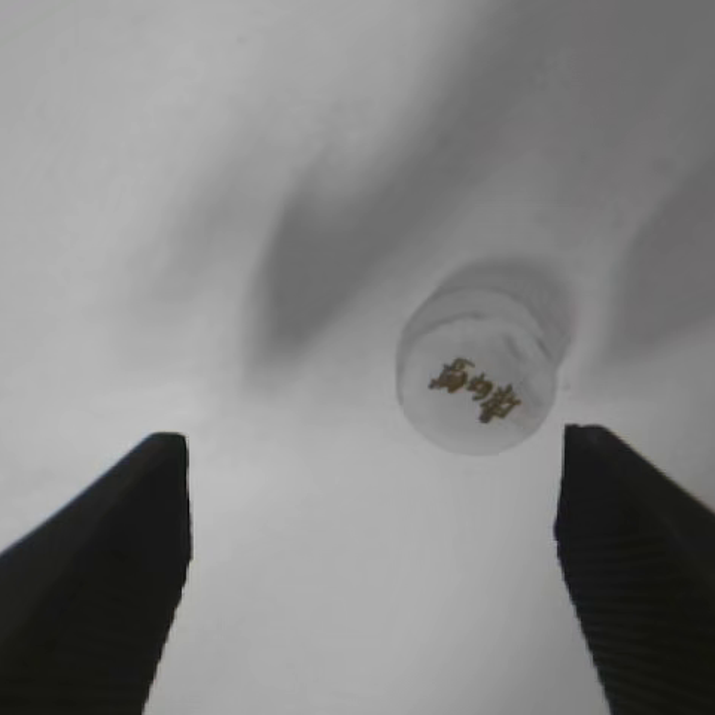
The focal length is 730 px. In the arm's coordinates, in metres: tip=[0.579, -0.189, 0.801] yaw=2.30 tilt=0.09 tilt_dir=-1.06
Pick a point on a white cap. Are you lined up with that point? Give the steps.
White cap: pixel (480, 374)
Spot straight below the gripper: (384, 415)
Gap right in the image ≈ 0.016 m
Gap up in the image ≈ 0.018 m
Image right, in the arm's axes = (cos(yaw), sin(yaw)) = (cos(2.30), sin(2.30)) = (-0.666, 0.746)
Image up, in the arm's axes = (-sin(yaw), cos(yaw)) = (-0.746, -0.666)
Move = gap right * image right + gap up * image up = 0.016 * (-0.666, 0.746) + 0.018 * (-0.746, -0.666) = (-0.024, 0.000) m
New position = tip + move = (0.579, -0.189) + (-0.024, 0.000) = (0.555, -0.189) m
Distance to move = sqrt((-0.024)^2 + 0.000^2) = 0.024 m
Lined up (within 0.02 m)? 0.024 >= 0.02, so no
